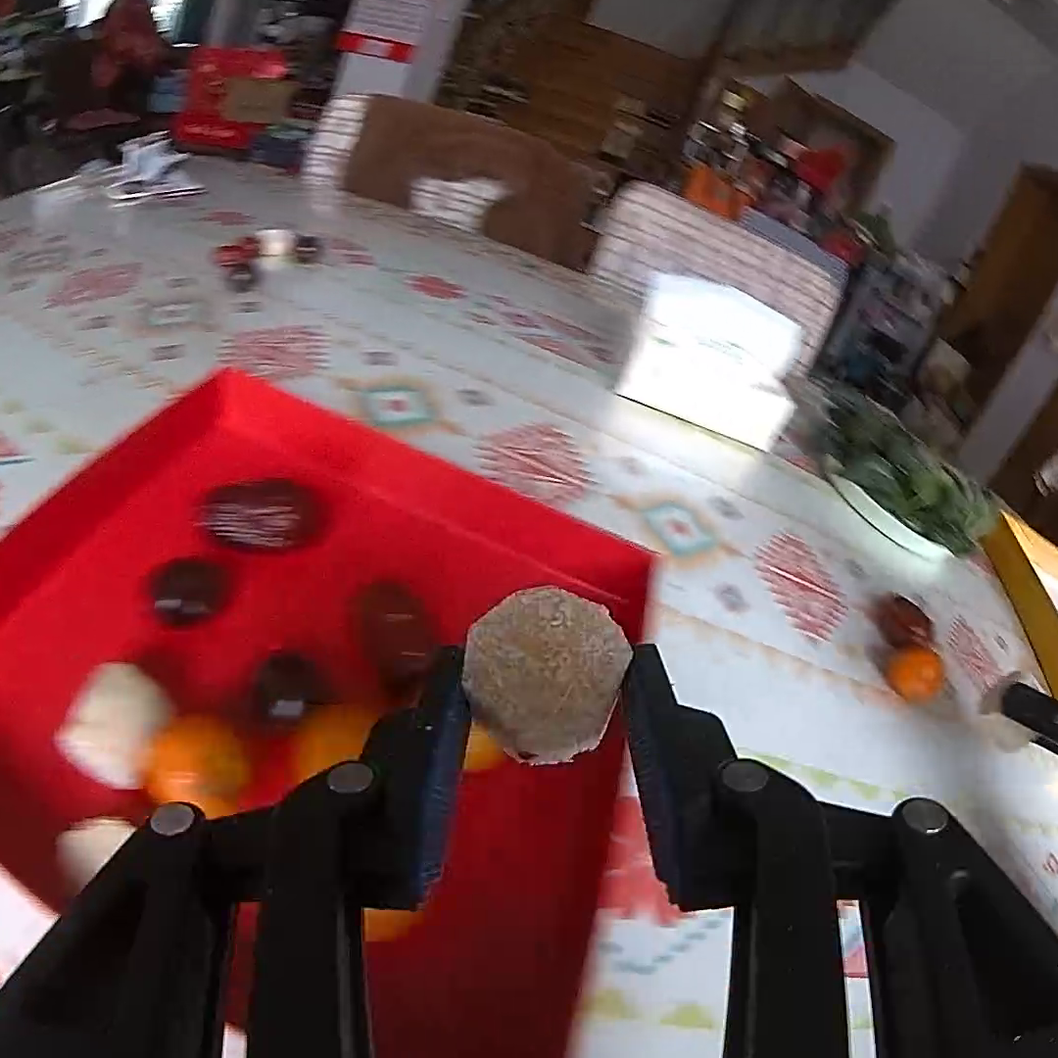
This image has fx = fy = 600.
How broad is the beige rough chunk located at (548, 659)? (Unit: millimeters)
About 30 mm
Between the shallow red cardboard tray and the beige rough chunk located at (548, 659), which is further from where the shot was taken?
The shallow red cardboard tray
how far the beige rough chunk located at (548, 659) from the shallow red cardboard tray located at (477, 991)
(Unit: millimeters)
About 120 mm
